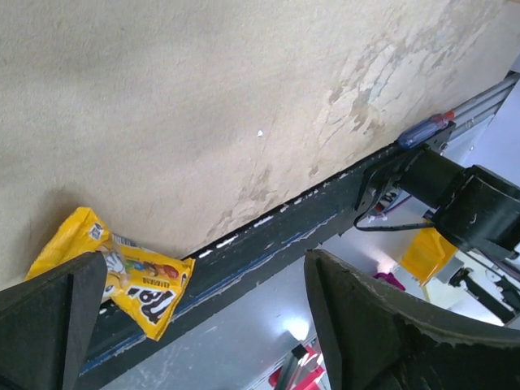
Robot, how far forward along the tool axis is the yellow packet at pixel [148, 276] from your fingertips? 29 mm
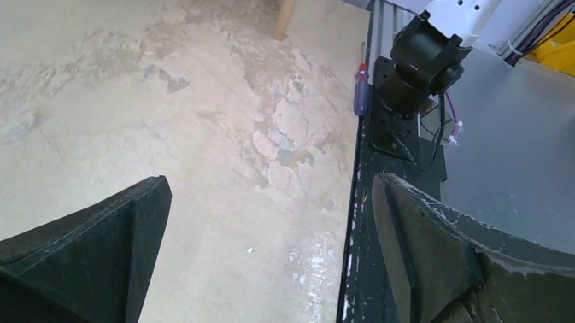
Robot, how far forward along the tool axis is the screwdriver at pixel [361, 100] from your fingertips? 296 mm
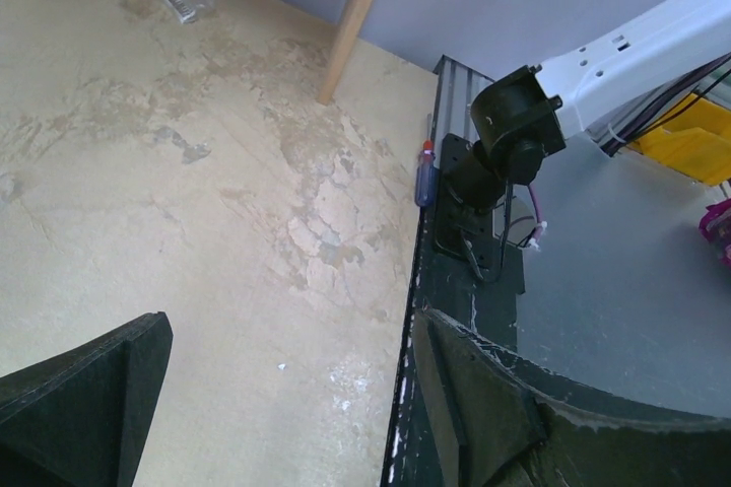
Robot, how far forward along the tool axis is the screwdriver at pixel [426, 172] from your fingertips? 326 mm
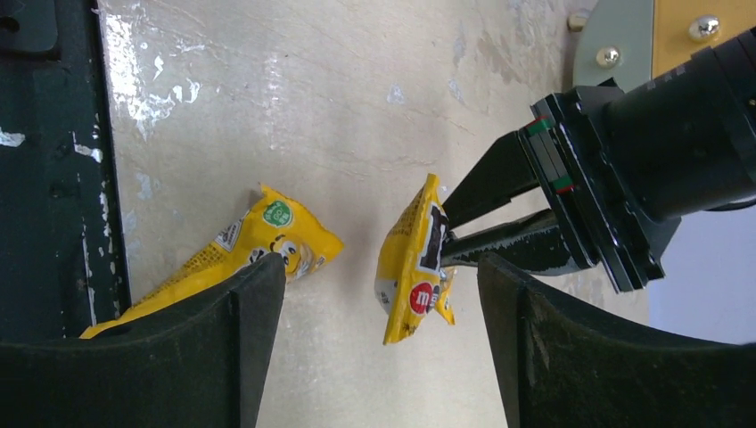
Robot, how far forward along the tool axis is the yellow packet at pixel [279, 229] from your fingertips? 39 mm
